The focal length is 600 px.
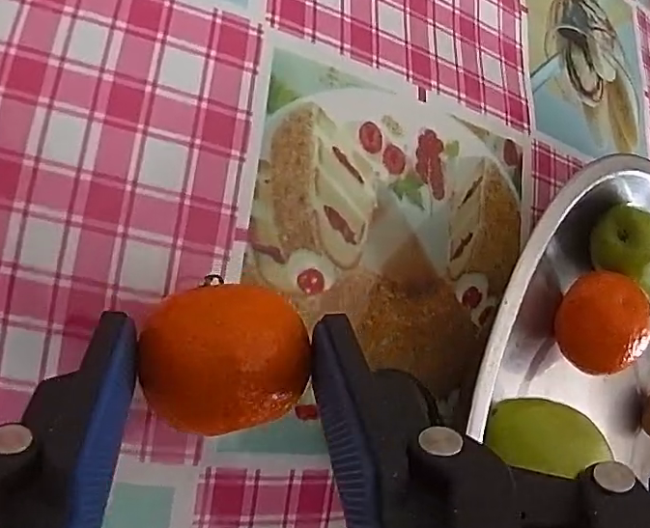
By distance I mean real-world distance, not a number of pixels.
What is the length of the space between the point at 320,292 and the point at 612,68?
22.5 cm

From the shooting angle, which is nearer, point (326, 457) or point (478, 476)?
point (478, 476)

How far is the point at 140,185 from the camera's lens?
0.14m

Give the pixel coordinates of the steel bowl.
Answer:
(516, 314)

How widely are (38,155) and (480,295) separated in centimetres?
15.2

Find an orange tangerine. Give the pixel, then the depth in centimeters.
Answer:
(224, 359), 11.5 centimeters

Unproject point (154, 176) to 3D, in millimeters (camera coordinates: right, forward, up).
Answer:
(-43, 144, 22)

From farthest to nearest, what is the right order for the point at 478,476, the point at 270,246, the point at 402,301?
the point at 402,301 > the point at 270,246 > the point at 478,476

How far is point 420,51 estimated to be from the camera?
201 millimetres

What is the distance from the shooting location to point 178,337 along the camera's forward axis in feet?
0.38

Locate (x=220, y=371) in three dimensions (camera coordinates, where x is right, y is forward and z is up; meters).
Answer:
(-0.020, 0.115, -0.021)

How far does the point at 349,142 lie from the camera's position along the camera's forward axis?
0.18 metres

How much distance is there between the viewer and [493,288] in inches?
8.33

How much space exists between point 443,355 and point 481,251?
0.04 metres

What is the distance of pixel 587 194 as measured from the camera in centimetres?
21.0

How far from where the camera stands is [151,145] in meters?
0.14

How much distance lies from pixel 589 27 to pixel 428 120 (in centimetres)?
15.0

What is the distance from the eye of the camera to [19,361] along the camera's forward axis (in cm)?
12.3

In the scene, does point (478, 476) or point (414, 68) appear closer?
point (478, 476)
